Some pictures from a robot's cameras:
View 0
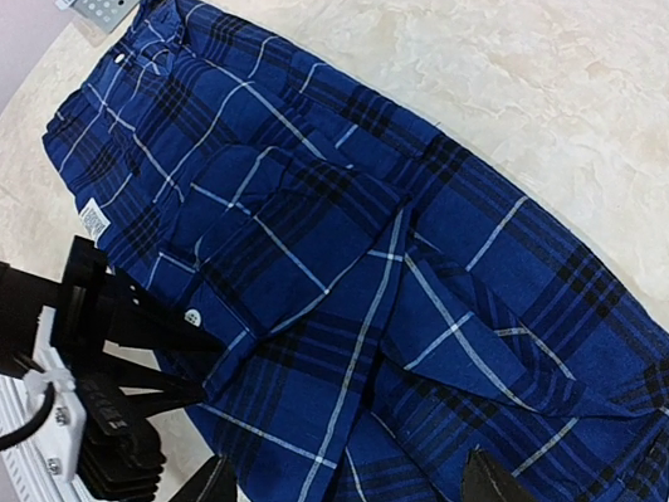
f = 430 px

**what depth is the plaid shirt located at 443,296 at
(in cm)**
22.9 cm

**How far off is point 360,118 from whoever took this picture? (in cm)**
29.3 cm

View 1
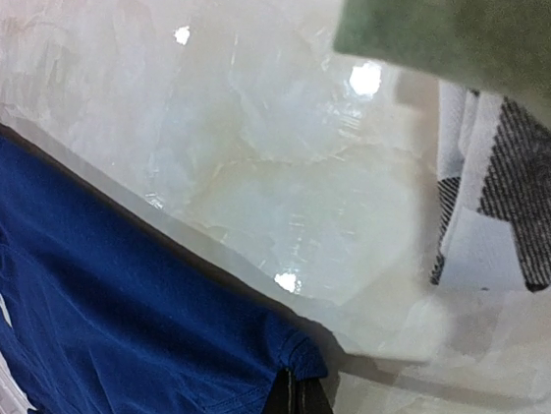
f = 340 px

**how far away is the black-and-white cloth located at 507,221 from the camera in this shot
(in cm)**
4.7 cm

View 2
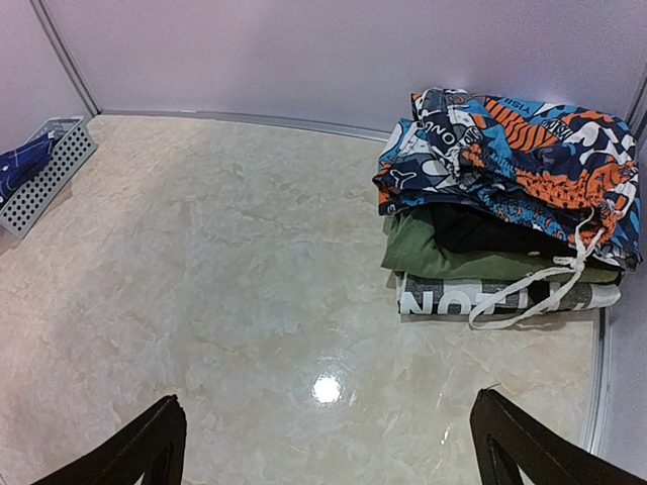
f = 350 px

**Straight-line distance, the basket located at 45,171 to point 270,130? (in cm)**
47.2 cm

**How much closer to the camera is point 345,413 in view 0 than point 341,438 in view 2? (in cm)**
4.8 cm

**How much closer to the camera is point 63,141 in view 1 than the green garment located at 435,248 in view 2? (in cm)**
18.3 cm

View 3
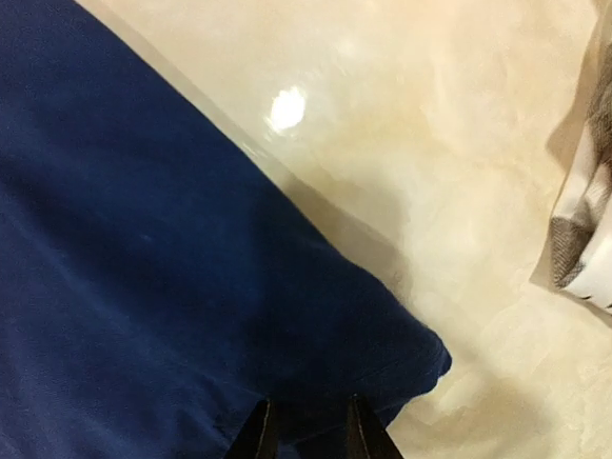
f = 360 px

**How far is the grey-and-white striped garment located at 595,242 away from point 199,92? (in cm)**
11.7 cm

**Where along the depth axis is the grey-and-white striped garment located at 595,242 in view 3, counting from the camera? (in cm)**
7.5 cm

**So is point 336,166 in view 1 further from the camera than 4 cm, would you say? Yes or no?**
yes

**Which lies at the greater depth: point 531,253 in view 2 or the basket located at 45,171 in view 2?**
the basket located at 45,171 in view 2

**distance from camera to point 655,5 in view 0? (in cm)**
24.7 cm

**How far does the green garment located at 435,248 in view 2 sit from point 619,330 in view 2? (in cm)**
26.0 cm

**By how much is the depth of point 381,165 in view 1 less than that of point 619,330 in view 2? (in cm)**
21.1 cm

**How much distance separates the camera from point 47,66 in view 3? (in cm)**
8.7 cm

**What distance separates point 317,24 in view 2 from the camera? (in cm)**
42.1 cm

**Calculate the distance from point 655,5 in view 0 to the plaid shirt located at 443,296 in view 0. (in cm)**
31.1 cm

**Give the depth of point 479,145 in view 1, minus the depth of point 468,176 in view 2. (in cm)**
-22.6 cm

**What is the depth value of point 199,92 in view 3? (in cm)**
9.3 cm

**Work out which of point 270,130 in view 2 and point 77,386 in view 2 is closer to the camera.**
point 77,386 in view 2

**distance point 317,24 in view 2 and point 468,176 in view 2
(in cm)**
31.8 cm

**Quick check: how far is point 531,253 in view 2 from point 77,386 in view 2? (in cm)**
52.5 cm

